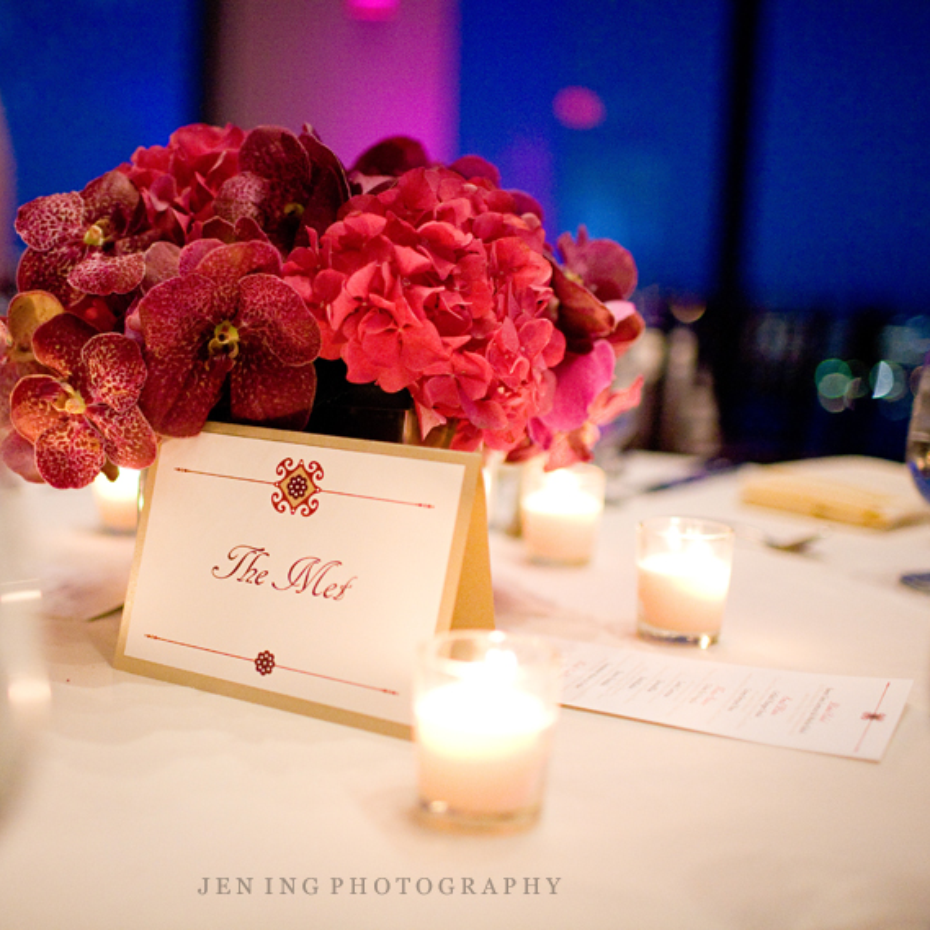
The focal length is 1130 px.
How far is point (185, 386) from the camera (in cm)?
51.4
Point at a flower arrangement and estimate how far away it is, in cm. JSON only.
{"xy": [298, 306], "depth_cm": 49.1}
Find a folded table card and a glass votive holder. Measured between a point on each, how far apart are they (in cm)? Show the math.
Folded table card: at (304, 567), depth ≈ 49.2 cm
Glass votive holder: at (484, 728), depth ≈ 38.3 cm
Difference in the image plane ≈ 7.9 cm
Depth difference = 49.2 - 38.3 = 10.9 cm
Straight-line distance = √(difference in the image plane² + depth difference²) = √(7.9² + 10.9²) = 13.5 cm
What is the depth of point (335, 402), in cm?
54.4
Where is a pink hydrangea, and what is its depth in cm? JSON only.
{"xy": [438, 301], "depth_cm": 48.5}
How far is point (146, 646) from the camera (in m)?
0.518
